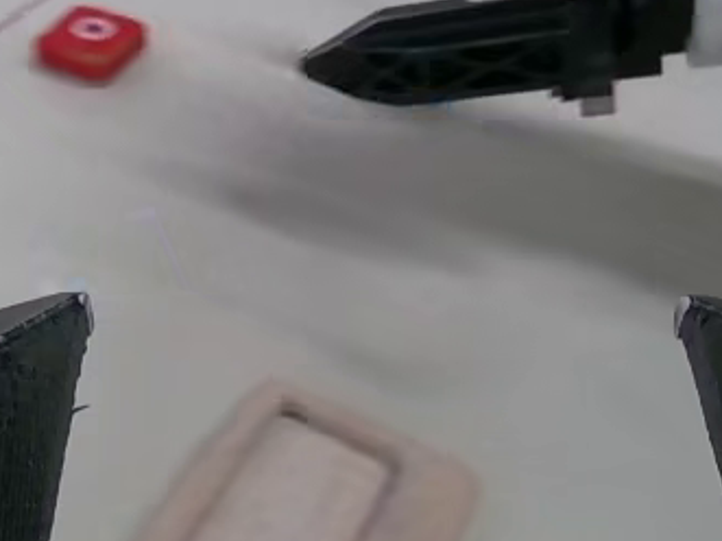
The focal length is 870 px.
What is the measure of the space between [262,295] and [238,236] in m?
0.023

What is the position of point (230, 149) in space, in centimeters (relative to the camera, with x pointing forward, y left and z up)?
(26.9, 4.1, 3.8)

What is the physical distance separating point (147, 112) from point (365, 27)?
0.269 feet

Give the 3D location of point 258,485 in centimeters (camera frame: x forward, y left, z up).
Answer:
(18.9, 2.3, -4.7)

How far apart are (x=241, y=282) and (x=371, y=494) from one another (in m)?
0.070

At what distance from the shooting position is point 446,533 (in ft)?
0.615

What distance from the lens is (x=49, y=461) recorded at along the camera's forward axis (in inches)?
3.38

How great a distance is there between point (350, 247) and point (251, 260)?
0.092 feet

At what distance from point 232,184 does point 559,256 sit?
98mm

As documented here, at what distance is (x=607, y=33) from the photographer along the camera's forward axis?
0.714 feet

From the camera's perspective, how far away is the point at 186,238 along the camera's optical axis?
24.1 centimetres

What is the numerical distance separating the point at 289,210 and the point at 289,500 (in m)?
0.094

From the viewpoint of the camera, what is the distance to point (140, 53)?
30.0 centimetres

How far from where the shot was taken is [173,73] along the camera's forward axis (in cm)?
29.4

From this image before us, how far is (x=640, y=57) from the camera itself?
8.85 inches

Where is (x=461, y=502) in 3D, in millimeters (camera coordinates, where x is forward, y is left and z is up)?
(193, -22, -52)

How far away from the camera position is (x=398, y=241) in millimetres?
247

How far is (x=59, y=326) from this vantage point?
0.293 feet
